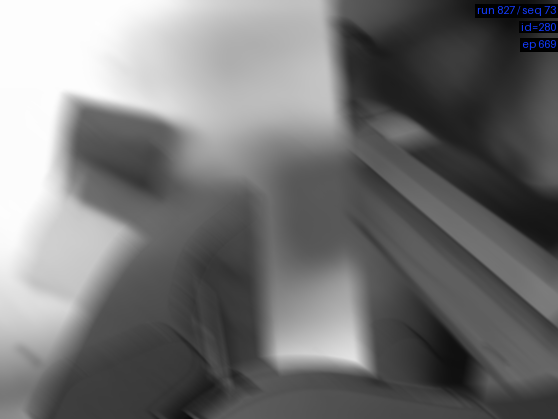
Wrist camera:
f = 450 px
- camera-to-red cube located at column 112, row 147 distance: 6.9 inches
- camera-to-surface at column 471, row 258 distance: 29.1 inches
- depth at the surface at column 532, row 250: 25.9 inches
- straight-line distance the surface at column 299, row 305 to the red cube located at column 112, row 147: 7.0 inches
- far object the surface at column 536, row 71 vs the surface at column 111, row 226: the surface at column 536, row 71
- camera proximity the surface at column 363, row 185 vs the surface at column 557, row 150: the surface at column 557, row 150
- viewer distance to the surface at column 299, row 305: 12.0 inches
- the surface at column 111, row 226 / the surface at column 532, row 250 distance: 26.2 inches
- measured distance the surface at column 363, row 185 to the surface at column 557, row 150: 27.0 inches
